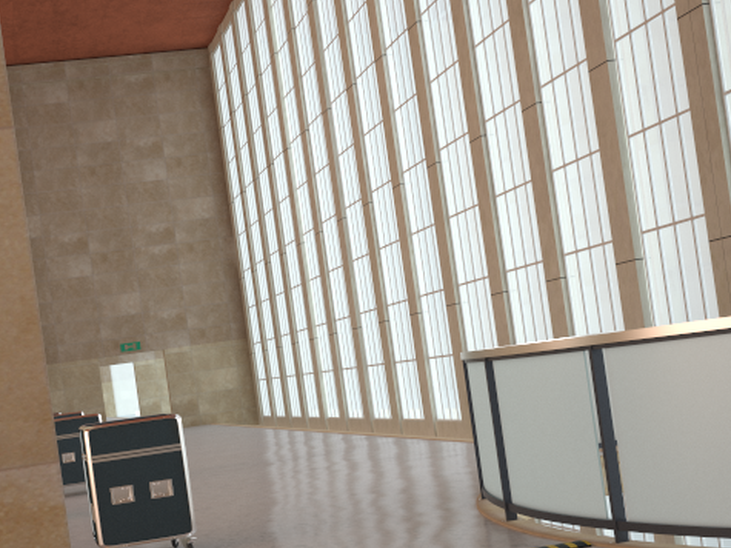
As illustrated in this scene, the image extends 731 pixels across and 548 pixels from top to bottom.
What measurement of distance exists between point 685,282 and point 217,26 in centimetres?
4093

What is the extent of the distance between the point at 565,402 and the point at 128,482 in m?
4.94

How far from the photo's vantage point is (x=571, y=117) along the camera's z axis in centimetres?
2629

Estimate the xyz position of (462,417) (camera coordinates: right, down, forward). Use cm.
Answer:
(241, 361, 3413)

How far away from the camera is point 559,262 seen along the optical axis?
27.3 m

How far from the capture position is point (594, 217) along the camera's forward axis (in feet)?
84.8

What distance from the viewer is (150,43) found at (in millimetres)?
61452

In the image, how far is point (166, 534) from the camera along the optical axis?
1432 cm

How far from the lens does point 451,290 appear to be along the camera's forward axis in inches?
1332

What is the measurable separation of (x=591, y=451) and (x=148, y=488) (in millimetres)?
5044

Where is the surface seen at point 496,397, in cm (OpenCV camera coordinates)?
(131, 125, 1379)

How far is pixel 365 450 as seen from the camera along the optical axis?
92.8ft

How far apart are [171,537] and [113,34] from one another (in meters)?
47.4

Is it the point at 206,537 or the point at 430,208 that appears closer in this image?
the point at 206,537

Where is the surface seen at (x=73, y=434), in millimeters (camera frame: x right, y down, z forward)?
(-5709, 3136, 26170)

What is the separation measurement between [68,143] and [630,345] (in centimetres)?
5354

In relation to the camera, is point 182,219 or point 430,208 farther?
point 182,219

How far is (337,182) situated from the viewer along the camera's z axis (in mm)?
43457

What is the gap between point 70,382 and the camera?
6079cm

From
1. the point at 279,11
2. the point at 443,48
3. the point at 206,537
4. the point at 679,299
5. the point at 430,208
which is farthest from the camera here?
the point at 279,11

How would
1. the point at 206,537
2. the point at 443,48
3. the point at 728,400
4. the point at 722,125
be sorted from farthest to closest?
1. the point at 443,48
2. the point at 722,125
3. the point at 206,537
4. the point at 728,400

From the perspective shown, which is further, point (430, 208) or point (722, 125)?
point (430, 208)

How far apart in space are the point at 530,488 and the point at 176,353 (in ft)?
165
